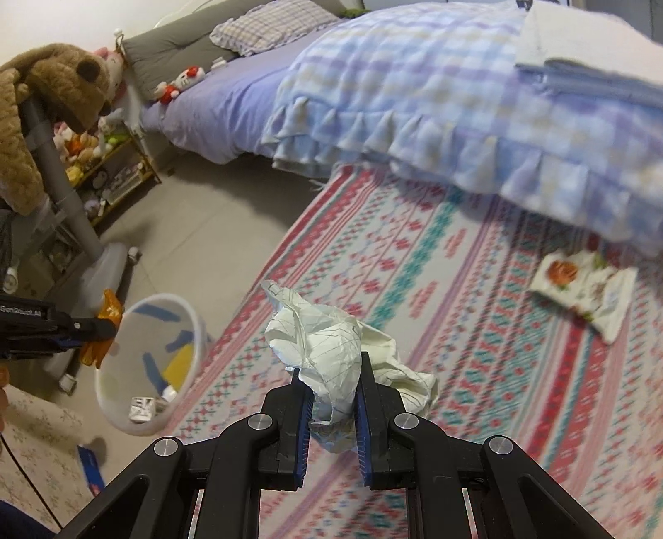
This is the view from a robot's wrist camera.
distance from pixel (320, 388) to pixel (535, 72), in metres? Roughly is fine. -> Best guess: 0.31 metres.
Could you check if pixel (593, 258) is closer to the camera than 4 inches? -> No.
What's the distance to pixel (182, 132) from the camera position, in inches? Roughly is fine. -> Maybe 41 inches.
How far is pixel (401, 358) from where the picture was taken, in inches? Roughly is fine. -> The camera is 9 inches from pixel (401, 358).
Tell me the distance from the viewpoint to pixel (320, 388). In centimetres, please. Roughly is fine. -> It's 8 centimetres away.
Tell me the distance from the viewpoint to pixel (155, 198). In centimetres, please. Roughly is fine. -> Its depth is about 133 centimetres.
